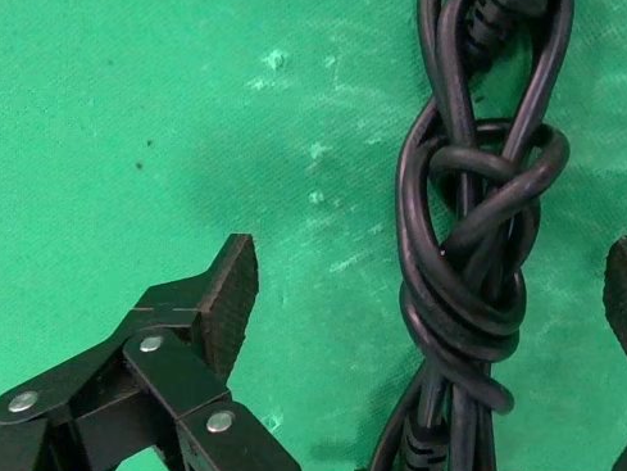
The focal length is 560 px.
Operator: Estimate how far from the lens pixel <54, 268> is.
Options: 18 centimeters | 12 centimeters | 7 centimeters
Robot: 18 centimeters
Operator: I'd like to know which is nearer the camera: pixel <596, 217> or pixel <110, 213>.
Options: pixel <596, 217> | pixel <110, 213>
Robot: pixel <596, 217>
Operator: How far back from the lens is pixel <269, 388>?
Options: 18 centimeters | 34 centimeters | 65 centimeters | 126 centimeters
Robot: 18 centimeters
Operator: Distance between pixel <269, 388> and pixel <317, 353> please
Options: 2 centimeters | 3 centimeters
Robot: 2 centimeters
Operator: Give the depth of pixel <0, 99> relative to the camera.
Options: 17 centimeters | 33 centimeters
Robot: 17 centimeters
Operator: Report the depth value at pixel <317, 353>.
Options: 17 centimeters | 2 centimeters | 8 centimeters | 4 centimeters
Robot: 17 centimeters
Operator: please estimate depth for pixel <622, 166>
Options: 25 centimeters | 13 centimeters
Robot: 13 centimeters
Operator: Say how far pixel <622, 166> is from pixel <0, 99>.
Options: 10 centimeters | 17 centimeters
Robot: 17 centimeters
